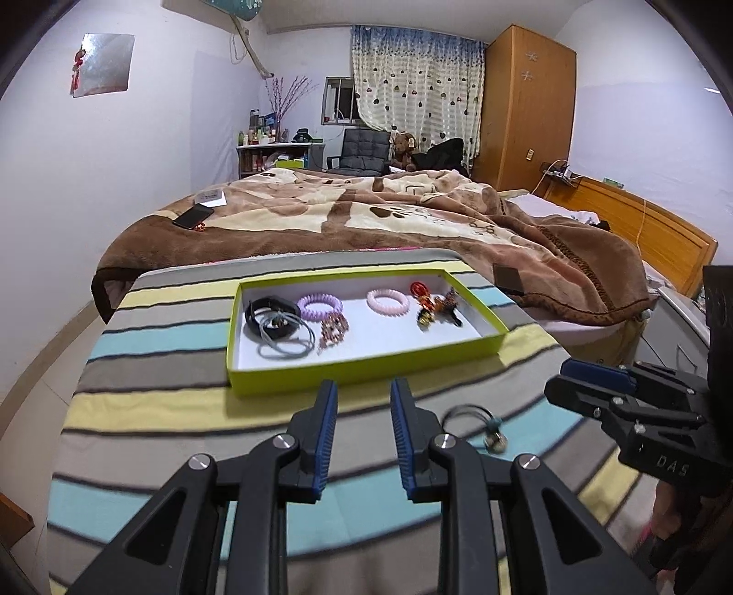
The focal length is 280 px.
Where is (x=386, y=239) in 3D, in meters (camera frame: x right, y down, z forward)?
(0.066, -0.203, 0.743)

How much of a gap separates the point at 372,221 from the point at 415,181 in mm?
708

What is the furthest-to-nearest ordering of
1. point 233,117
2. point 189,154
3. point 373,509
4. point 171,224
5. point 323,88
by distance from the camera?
point 323,88 > point 233,117 > point 189,154 > point 171,224 > point 373,509

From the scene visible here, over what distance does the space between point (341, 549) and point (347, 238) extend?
676 mm

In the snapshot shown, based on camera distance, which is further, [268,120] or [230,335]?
[268,120]

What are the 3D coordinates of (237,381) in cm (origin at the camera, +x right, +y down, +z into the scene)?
(-9.9, 5.3, 20.4)

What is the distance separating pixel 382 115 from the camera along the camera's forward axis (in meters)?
2.14

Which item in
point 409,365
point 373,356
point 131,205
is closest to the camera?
point 373,356

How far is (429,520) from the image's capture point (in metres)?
0.15

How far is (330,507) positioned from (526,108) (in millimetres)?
2294

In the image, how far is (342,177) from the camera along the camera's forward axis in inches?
58.98

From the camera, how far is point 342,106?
220.6 centimetres

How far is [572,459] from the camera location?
0.572 feet

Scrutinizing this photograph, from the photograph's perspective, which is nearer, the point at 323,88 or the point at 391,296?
the point at 391,296

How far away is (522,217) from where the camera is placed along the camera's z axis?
1118mm

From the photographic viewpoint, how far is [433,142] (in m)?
2.26

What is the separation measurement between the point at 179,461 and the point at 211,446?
3.0 cm

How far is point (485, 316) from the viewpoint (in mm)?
311

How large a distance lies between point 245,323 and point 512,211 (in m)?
1.42

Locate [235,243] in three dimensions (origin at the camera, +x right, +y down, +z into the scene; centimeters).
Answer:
(-31.4, -17.5, 63.2)

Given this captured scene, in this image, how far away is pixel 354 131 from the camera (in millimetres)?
2238

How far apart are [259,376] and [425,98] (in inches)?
110.85

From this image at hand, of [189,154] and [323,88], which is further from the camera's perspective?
[323,88]
